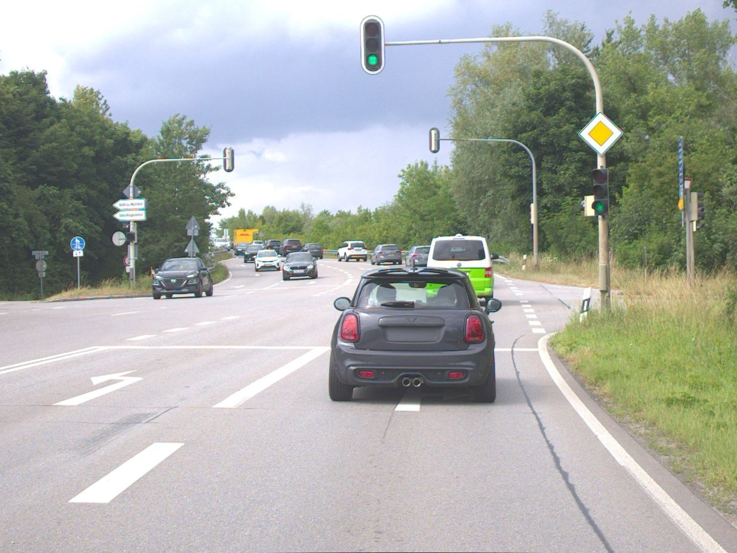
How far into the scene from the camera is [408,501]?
9.98 m

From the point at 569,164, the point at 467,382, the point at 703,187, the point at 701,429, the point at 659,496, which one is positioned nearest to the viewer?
the point at 659,496

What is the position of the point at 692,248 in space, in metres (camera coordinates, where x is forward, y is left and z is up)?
(58.50, -12.05, 1.05)

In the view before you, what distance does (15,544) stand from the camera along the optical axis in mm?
8314

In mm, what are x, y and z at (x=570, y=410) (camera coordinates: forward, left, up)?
(15727, -2010, -1333)

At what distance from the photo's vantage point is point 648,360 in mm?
21200

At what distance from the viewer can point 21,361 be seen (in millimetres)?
22451

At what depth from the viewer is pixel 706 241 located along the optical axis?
47425 mm

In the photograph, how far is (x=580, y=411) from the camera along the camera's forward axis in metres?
15.7

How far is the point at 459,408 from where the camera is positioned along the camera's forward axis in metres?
15.8

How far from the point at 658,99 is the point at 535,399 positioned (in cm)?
6434

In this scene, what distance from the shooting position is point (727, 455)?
11608mm

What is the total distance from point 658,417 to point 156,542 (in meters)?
7.18

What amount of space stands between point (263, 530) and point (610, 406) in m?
8.08

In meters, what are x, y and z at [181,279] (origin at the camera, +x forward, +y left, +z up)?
(59.79, 7.07, -0.11)

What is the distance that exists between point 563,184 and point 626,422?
64.3m

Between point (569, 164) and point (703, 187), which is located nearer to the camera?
point (703, 187)

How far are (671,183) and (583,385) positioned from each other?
49.4 metres

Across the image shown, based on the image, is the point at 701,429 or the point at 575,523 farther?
the point at 701,429

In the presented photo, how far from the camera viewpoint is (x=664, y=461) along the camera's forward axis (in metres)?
11.9

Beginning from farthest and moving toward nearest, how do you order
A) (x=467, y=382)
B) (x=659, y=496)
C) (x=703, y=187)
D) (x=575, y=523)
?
(x=703, y=187)
(x=467, y=382)
(x=659, y=496)
(x=575, y=523)

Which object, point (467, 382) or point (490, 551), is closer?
point (490, 551)

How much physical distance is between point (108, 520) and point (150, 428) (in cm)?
478
